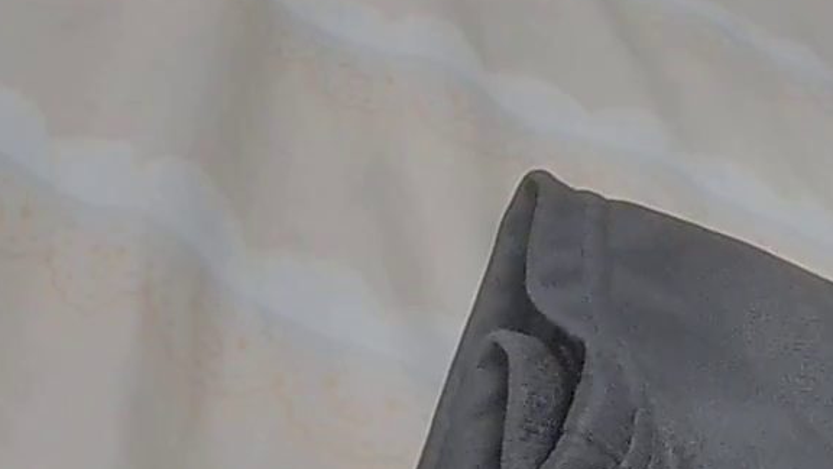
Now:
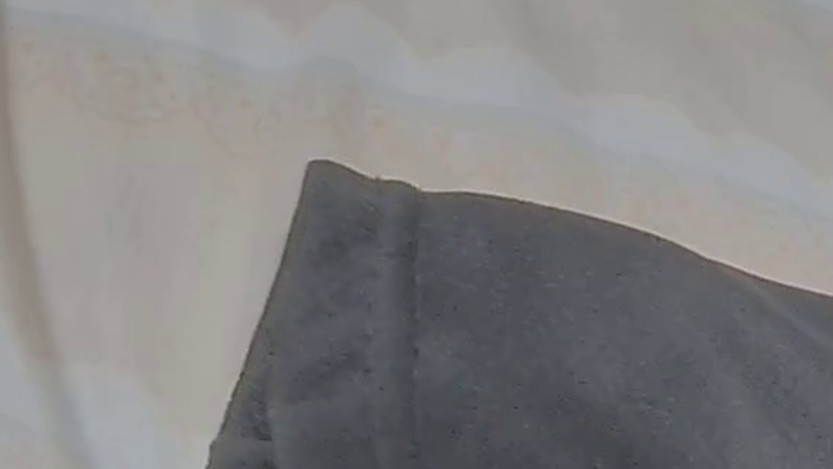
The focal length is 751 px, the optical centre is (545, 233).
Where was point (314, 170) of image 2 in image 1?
[534, 174]
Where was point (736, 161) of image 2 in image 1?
[801, 216]
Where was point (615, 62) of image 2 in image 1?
[718, 132]
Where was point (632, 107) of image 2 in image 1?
[729, 166]
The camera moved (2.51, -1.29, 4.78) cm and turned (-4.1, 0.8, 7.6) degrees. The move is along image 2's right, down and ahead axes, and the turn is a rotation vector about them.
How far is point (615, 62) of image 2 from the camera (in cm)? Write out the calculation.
Same point in image 1: (718, 132)
Lens distortion: small
Without the rotation = (718, 132) rotated by (4.1, -0.8, -7.6) degrees = (691, 56)
Shift in x = 691 - 615 = 76 px
Pixels from centre = 691 - 545 = 146 px
Depth = (focal length * move right - pixels from centre * move ahead) / shift = (751 * 2.51 - 146 * 4.78) / 76 = (1885.01 - 697.88) / 76 = 1187.13 / 76 = 15.6 cm
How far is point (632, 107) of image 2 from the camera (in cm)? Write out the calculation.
Same point in image 1: (729, 166)
Lens distortion: small
Without the rotation = (729, 166) rotated by (4.1, -0.8, -7.6) degrees = (706, 89)
Shift in x = 706 - 632 = 74 px
Pixels from centre = 706 - 545 = 161 px
Depth = (focal length * move right - pixels from centre * move ahead) / shift = (751 * 2.51 - 161 * 4.78) / 74 = (1885.01 - 769.58) / 74 = 1115.43 / 74 = 15.1 cm
